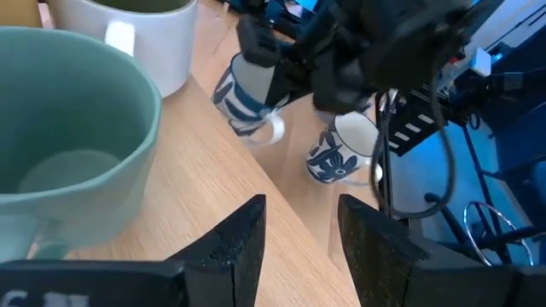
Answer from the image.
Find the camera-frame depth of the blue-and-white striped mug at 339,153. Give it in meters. roughly 0.391 m
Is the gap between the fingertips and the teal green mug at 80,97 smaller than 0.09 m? nope
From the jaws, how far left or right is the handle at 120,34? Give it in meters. 0.105 m left
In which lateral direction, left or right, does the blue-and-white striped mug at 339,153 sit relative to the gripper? right
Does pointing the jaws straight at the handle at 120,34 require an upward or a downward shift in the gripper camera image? up
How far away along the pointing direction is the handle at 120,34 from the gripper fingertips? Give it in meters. roughly 0.085 m
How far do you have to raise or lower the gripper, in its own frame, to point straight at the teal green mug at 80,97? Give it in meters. 0.033 m up
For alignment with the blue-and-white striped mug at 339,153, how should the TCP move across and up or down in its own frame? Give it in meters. 0.080 m right and 0.074 m down
